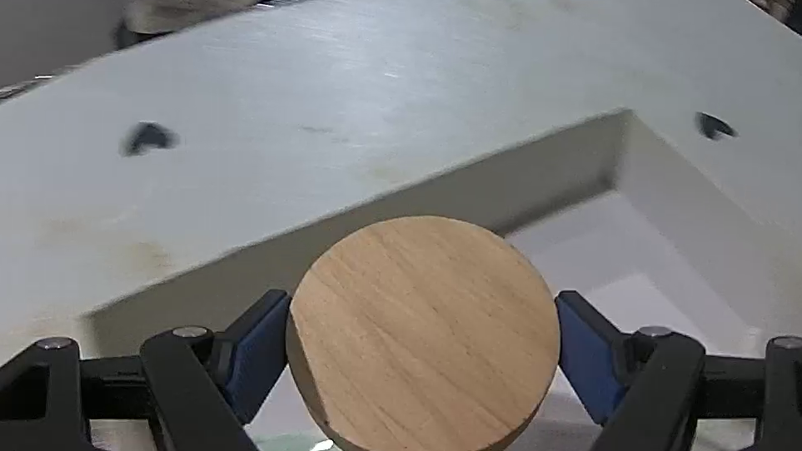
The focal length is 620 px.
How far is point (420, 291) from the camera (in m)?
0.134
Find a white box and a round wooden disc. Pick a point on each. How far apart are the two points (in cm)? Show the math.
White box: at (663, 172), depth: about 29.0 cm
Round wooden disc: at (423, 343), depth: about 12.5 cm
Gap across the image: about 12.2 cm
Depth gap = 29.0 - 12.5 = 16.5 cm
Distance = sqrt(gap across the image^2 + depth gap^2) = sqrt(12.2^2 + 16.5^2) = 20.5 cm
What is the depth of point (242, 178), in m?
0.309
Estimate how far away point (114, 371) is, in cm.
9.0
